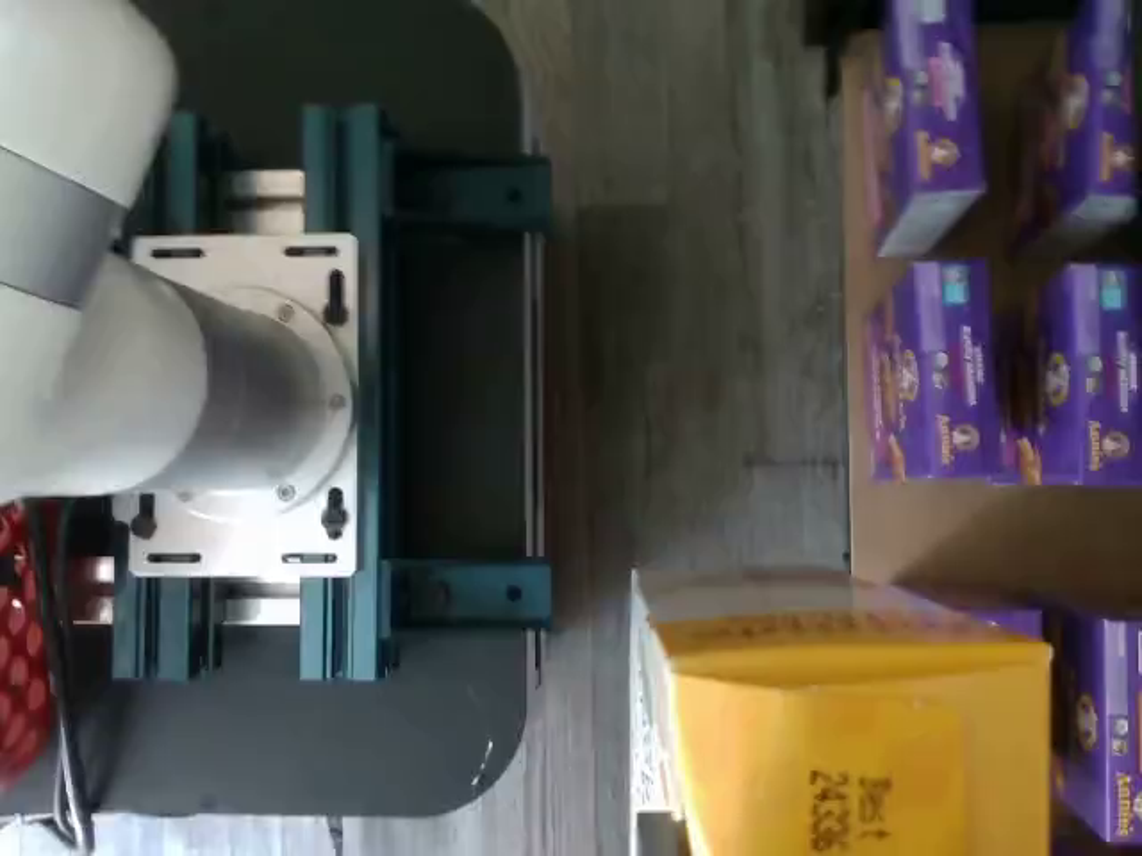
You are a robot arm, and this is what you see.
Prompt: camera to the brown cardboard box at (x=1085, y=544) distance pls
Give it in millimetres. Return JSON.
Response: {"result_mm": 865}

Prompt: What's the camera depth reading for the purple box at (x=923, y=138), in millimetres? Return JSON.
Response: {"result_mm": 694}

